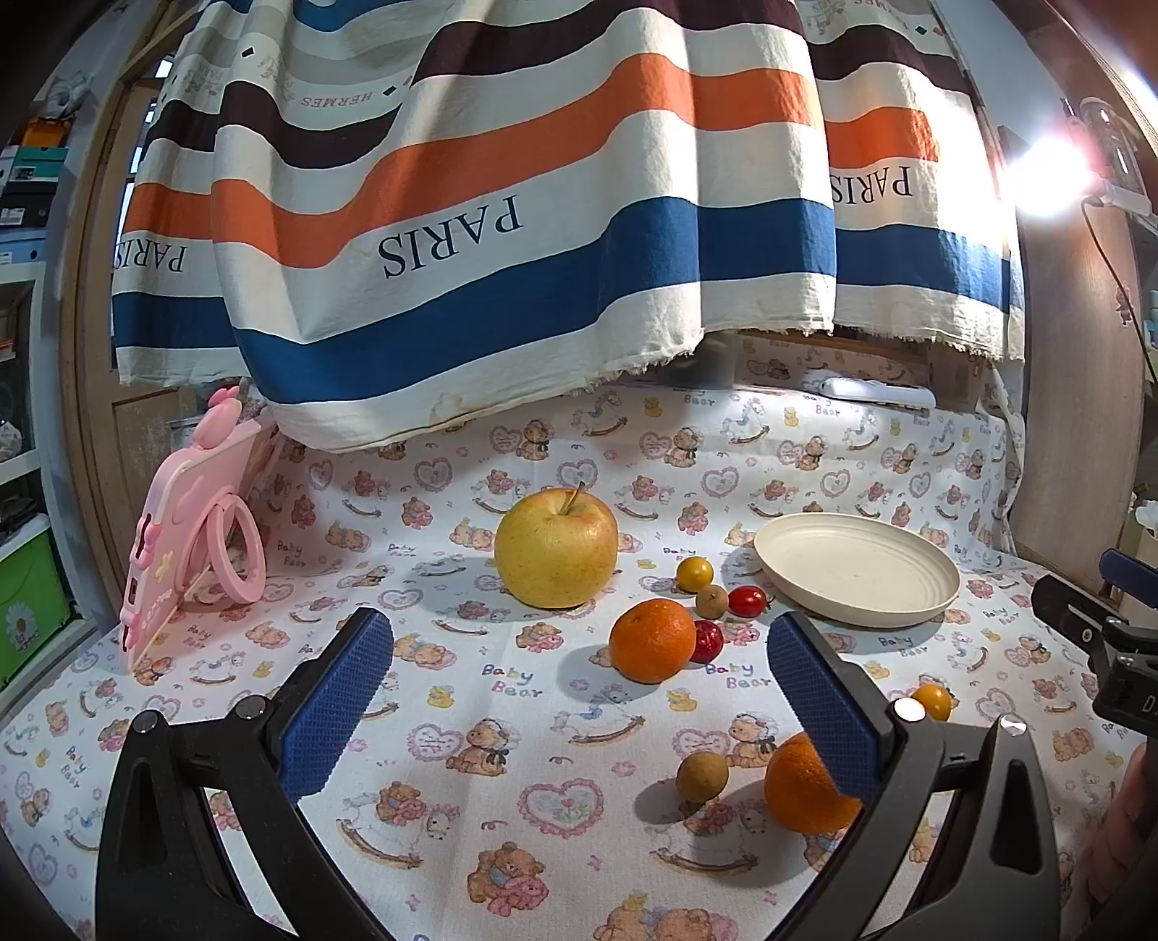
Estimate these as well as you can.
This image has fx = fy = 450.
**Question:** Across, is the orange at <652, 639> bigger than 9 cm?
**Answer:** no

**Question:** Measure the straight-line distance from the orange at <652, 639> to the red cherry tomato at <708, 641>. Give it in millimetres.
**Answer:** Around 47 mm, point to point.

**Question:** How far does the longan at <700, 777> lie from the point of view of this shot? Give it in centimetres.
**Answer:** 14.5 cm.

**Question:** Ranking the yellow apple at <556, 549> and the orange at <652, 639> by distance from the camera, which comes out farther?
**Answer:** The yellow apple.

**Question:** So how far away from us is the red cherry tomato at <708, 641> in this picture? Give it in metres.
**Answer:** I'd estimate 0.244 m.

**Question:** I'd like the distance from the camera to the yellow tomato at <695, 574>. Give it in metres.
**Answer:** 0.319 m from the camera.

